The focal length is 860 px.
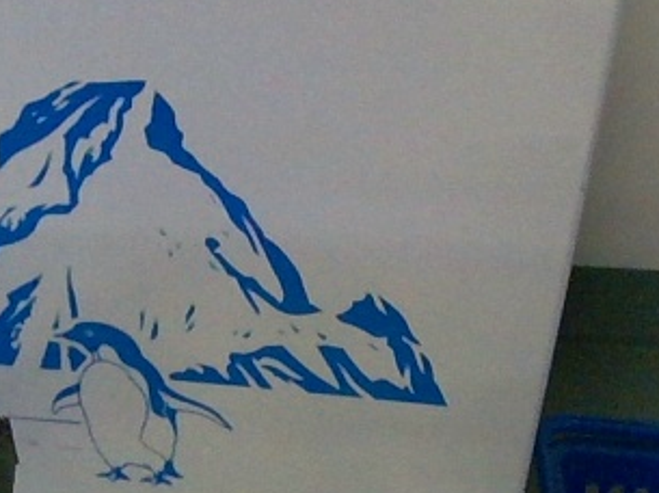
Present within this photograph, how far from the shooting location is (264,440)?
0.334m

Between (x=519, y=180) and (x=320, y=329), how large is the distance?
87 millimetres

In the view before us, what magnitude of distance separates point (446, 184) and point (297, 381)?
0.095 metres

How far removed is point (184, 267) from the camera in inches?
11.70

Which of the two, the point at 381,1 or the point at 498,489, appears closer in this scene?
the point at 381,1

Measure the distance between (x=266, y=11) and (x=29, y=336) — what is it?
0.152 m

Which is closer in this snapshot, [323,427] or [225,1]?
[225,1]

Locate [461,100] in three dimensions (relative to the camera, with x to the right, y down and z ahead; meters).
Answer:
(0.039, -0.044, 0.262)

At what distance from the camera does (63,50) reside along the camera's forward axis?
0.262 meters

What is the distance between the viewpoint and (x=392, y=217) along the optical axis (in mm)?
283

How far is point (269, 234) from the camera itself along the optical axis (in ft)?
0.949

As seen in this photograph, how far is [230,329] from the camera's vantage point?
1.016 feet

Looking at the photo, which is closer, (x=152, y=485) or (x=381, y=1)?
(x=381, y=1)

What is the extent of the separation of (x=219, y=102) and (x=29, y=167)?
70 mm

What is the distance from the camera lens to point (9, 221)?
29.2 centimetres

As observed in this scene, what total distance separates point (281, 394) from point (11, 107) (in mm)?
140

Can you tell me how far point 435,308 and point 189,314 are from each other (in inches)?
3.44

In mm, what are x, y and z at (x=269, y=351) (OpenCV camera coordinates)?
(-22, 38, 313)

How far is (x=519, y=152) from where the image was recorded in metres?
0.269

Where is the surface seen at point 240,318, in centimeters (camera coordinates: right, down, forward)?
(-3.2, 2.6, 30.7)

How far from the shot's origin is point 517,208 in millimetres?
278
